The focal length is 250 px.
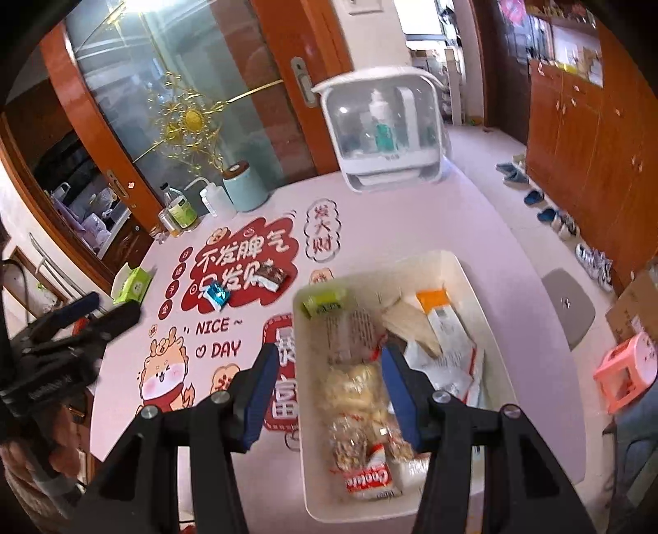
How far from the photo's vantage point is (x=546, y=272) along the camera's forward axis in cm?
103.6

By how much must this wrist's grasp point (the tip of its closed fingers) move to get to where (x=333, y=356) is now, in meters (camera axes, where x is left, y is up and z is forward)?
(-0.004, -0.065, 0.207)

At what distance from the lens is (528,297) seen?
13.09 inches

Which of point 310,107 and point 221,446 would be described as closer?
point 221,446

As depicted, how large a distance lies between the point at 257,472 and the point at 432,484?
1.209 feet

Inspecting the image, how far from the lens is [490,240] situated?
1.385 feet

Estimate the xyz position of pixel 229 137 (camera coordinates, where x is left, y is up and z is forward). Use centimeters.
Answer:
(31.0, 45.1, 64.0)

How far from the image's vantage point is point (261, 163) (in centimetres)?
73.7

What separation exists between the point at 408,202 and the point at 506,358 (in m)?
0.40

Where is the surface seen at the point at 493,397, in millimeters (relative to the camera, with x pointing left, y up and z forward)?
(-204, -143, 240)

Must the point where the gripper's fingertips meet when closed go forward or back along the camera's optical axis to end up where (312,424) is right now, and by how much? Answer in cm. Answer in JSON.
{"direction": "forward", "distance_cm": 14.1}

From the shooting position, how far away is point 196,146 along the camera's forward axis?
63.4 cm

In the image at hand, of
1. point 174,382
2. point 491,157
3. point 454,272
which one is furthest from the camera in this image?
point 491,157

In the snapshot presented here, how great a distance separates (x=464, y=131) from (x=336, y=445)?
10.388 feet

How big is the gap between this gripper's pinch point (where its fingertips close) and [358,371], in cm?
19.5

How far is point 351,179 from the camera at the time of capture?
0.58m

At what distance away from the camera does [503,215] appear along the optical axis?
1362 millimetres

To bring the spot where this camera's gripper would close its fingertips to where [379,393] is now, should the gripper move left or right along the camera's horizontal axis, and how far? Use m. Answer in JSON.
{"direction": "right", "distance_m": 0.059}

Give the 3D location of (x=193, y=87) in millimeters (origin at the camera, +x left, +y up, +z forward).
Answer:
(394, 567, 482)

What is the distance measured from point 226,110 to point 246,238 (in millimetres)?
403

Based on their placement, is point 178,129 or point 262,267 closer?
point 262,267

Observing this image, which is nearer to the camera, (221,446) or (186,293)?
(221,446)

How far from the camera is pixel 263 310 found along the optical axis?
1.557 ft

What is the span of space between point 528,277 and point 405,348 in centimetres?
27.6

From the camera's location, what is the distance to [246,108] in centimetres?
57.8

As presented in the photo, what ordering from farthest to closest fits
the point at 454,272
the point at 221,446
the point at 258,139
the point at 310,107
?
the point at 258,139, the point at 310,107, the point at 454,272, the point at 221,446

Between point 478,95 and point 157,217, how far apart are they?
10.997ft
